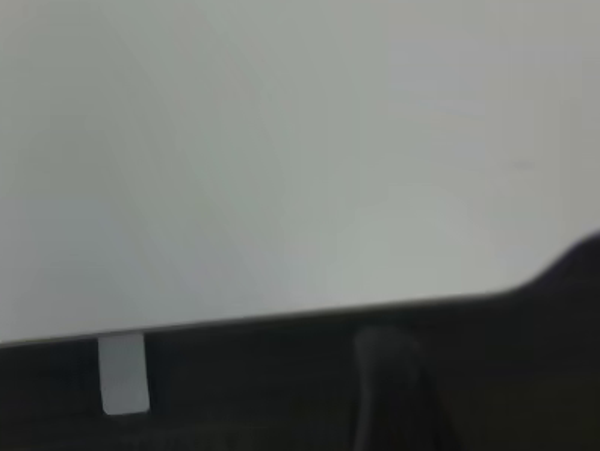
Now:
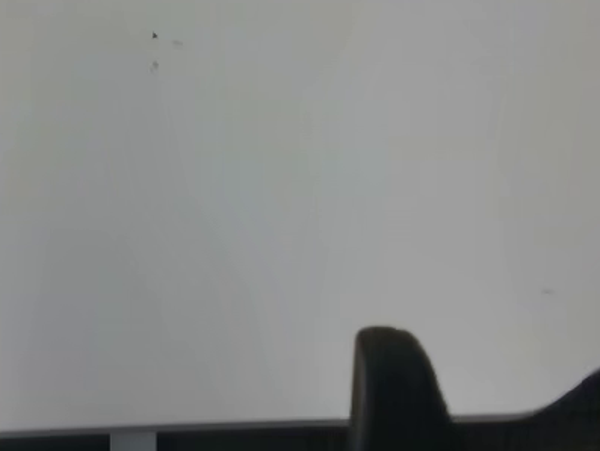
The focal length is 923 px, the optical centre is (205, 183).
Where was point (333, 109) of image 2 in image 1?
out of view
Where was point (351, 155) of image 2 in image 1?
[307, 34]
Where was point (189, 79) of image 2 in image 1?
out of view
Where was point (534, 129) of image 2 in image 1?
out of view
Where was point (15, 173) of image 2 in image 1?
out of view
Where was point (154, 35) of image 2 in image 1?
out of view
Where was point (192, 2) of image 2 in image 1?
out of view
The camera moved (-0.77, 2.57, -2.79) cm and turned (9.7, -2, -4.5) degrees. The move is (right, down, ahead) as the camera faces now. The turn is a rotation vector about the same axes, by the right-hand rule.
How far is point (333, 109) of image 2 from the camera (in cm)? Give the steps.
Match in image 1: out of view, so can't triangulate
Depth ≈ 53.5 cm
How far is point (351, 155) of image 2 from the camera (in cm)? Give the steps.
Match in image 1: (307, 34)
Lens distortion: small
Corrected for the turn = (307, 34) rotated by (-9.7, 2, 4.5) degrees = (344, 201)
Parallax in y = 201 - 155 = 46 px
Pixels from centre = 201 - 183 = 18 px
Depth = (focal length × move down - pixels from centre × move ahead) / parallax = (923 × 2.57 - 18 × (-2.79)) / 46 = (2372.11 - (-50.22)) / 46 = 2422.33 / 46 = 52.7 cm
